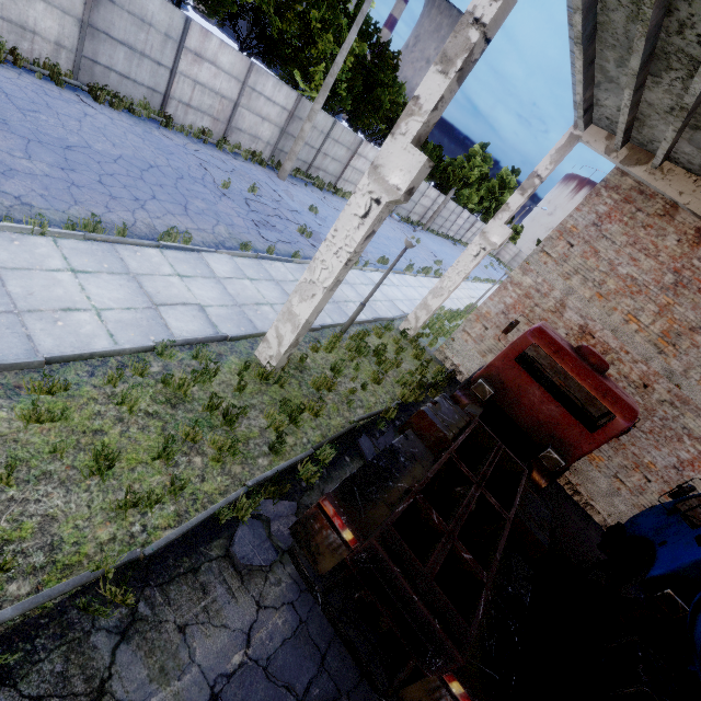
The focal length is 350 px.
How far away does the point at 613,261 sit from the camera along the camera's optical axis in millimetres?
10086

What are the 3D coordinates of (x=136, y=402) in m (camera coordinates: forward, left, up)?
(4.94, 3.02, -0.73)

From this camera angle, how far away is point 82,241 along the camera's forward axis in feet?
22.9

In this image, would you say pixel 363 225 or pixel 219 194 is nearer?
pixel 363 225

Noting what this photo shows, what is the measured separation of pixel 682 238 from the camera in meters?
9.23

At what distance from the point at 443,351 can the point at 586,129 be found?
7.62 m

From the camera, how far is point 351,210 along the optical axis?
5.77 m

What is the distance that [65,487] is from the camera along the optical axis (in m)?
4.00

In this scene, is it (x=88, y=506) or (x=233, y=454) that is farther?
(x=233, y=454)

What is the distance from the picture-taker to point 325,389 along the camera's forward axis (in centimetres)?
802

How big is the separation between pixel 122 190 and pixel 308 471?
8737 mm

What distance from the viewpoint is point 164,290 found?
7262mm

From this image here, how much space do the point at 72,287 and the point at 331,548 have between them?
236 inches

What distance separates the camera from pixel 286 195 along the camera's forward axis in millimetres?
17266

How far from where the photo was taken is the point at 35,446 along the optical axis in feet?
13.5

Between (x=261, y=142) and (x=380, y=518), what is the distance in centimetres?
1992

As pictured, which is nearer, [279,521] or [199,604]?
[199,604]

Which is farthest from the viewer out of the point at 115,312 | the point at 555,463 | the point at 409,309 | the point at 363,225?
the point at 409,309

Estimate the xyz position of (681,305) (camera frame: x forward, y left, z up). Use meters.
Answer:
(9.41, -8.90, 1.22)

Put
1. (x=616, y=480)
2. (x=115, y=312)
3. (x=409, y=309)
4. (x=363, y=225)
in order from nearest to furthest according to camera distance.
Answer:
(x=363, y=225) < (x=115, y=312) < (x=616, y=480) < (x=409, y=309)

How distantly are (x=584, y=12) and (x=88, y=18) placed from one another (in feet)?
47.2

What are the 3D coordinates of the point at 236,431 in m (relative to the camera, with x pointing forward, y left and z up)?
(5.86, 1.91, -1.35)

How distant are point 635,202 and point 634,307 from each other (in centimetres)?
288
